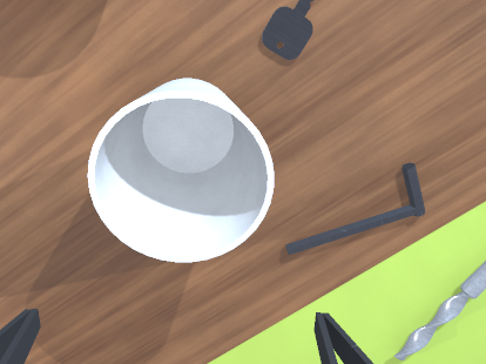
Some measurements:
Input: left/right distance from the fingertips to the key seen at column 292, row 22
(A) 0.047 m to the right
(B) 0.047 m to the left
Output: (A)
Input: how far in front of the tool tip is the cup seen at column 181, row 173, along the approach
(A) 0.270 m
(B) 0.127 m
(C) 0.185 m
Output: (C)
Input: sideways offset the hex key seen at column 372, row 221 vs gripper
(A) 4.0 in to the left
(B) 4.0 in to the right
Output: (B)
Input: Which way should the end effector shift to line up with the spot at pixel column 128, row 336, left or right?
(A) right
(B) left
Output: (B)
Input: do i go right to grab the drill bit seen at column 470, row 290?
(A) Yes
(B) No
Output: (A)
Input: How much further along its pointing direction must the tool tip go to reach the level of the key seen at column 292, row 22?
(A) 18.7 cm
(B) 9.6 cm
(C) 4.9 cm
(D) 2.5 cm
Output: (A)
